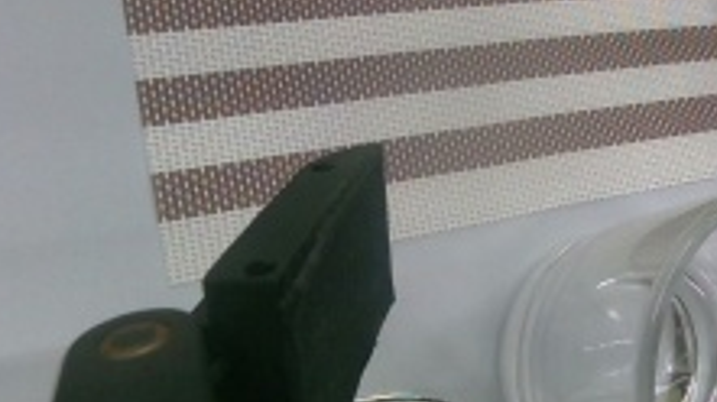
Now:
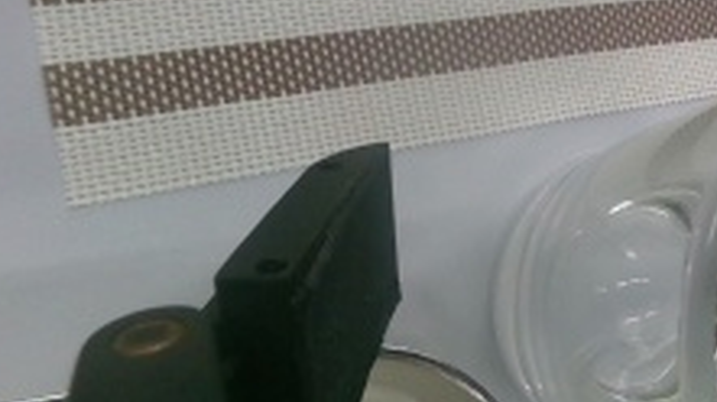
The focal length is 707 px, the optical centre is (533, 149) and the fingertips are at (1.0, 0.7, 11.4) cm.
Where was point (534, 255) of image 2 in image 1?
[534, 319]
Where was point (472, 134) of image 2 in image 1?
[480, 221]
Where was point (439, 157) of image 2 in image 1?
[457, 240]
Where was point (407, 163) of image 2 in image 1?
[430, 247]
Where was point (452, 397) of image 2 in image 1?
out of view
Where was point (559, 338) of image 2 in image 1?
[553, 388]
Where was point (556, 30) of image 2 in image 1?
[551, 133]
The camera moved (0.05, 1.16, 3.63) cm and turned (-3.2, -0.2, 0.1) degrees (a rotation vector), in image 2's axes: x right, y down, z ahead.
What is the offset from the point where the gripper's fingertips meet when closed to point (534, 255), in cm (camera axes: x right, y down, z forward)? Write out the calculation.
Same point in image 1: (534, 319)
Lens distortion: small
Without the rotation = (534, 319) rotated by (3.2, 0.2, -0.1) degrees = (537, 278)
Parallax in y = 278 − 255 = 23 px
Pixels from centre = 278 − 149 = 129 px
Depth = (focal length × move down − pixels from centre × move ahead) ÷ parallax = (707 × 1.16 − 129 × 3.63) ÷ 23 = (820.12 − 468.27) ÷ 23 = 351.85 ÷ 23 = 15.3 cm
Right of the camera = (x − centre x) × depth ÷ focal length = (534 − 533) × 15.3 ÷ 707 = 0.0 cm
Down from the camera = (y − centre y) × depth ÷ focal length = (255 − 149) × 15.3 ÷ 707 = 2.3 cm
From the fingertips = (right, down, depth) − fingertips = (0.0, 2.3, 15.3) − (1.0, 0.7, 11.4) = (-1.0, 1.6, 3.9) cm
Between the fingers? no
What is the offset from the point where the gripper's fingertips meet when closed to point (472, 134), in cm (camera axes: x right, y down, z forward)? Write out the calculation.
Same point in image 1: (480, 221)
Lens distortion: small
Without the rotation = (480, 221) rotated by (3.2, 0.2, -0.1) degrees = (483, 181)
Parallax in y = 181 − 134 = 47 px
Pixels from centre = 181 − 149 = 32 px
Depth = (focal length × move down − pixels from centre × move ahead) ÷ parallax = (707 × 1.16 − 32 × 3.63) ÷ 47 = (820.12 − 116.16) ÷ 47 = 703.96 ÷ 47 = 15.0 cm
Right of the camera = (x − centre x) × depth ÷ focal length = (472 − 533) × 15.0 ÷ 707 = -1.3 cm
Down from the camera = (y − centre y) × depth ÷ focal length = (134 − 149) × 15.0 ÷ 707 = -0.3 cm
From the fingertips = (right, down, depth) − fingertips = (-1.3, -0.3, 15.0) − (1.0, 0.7, 11.4) = (-2.3, -1.0, 3.6) cm
Between the fingers? no
